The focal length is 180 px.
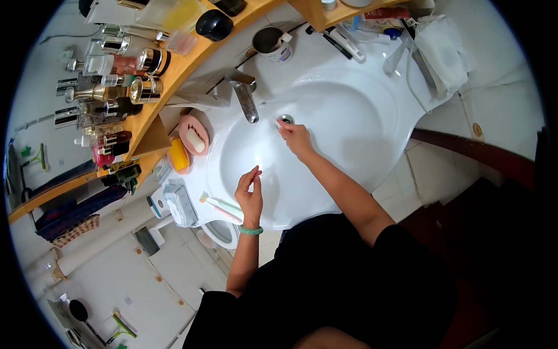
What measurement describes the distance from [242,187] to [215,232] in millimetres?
1124

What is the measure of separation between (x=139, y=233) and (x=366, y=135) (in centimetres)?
165.7

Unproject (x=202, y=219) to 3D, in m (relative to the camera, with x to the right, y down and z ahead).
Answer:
(-0.312, 0.200, 0.694)

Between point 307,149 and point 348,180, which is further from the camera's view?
point 307,149

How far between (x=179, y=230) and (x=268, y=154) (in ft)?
4.602

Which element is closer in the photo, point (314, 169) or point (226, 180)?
point (314, 169)

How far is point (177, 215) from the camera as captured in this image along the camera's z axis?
64.6 cm

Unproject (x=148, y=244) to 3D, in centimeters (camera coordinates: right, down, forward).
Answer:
(-107.0, 60.2, 112.3)

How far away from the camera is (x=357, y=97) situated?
41.9 cm

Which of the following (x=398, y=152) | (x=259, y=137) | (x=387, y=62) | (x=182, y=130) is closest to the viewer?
(x=387, y=62)

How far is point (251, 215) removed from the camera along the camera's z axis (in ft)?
1.428

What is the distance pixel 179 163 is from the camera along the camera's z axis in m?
0.582

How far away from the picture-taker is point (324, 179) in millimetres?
405

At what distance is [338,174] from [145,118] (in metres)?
0.404

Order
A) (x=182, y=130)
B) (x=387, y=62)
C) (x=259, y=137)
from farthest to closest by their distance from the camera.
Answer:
(x=259, y=137), (x=182, y=130), (x=387, y=62)

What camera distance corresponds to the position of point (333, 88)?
1.451 ft

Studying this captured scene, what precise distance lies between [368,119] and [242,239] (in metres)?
0.461

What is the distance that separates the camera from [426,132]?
1.852 feet

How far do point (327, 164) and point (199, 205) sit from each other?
52.6 cm

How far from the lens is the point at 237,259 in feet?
1.355

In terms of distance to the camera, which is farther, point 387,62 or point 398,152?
point 398,152

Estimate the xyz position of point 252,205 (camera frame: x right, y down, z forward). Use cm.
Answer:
(-5.8, 8.2, 43.4)

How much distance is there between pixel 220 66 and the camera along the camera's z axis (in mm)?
410
